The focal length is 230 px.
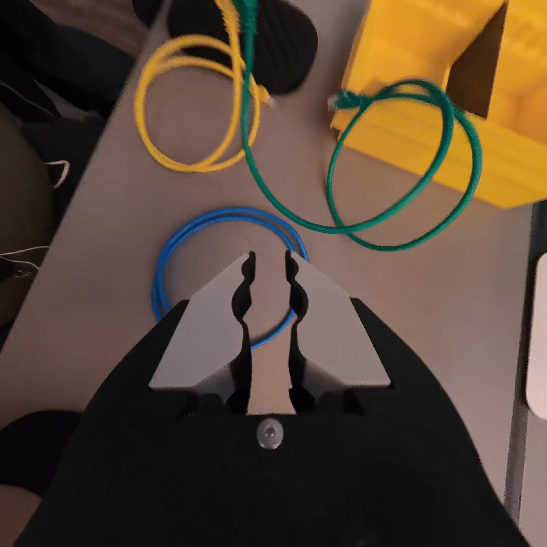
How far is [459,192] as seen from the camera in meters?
0.324

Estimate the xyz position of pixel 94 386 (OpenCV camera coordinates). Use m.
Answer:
(-0.179, 0.113, 0.230)

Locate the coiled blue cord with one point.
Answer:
(207, 218)

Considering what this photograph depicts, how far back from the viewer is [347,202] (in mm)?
297

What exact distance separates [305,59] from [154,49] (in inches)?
7.48

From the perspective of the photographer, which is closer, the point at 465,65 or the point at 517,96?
the point at 465,65

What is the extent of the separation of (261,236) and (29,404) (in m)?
0.282

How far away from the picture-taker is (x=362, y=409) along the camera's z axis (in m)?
0.058

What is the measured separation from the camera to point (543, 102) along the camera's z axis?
32.6cm

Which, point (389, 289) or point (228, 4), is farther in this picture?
point (389, 289)

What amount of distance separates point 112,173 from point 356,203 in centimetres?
29.2

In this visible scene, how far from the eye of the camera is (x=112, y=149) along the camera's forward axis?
0.262 meters

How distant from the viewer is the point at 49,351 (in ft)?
0.747

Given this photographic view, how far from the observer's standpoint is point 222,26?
0.283 meters

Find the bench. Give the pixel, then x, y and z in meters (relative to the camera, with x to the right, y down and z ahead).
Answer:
(124, 224), at (-0.165, -0.054, 0.253)

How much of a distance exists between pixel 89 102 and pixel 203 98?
0.311 m

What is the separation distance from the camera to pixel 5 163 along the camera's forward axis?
29.0 centimetres

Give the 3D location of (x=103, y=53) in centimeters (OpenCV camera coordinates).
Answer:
(-28.3, -36.7, 38.2)

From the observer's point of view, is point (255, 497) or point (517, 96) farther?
point (517, 96)
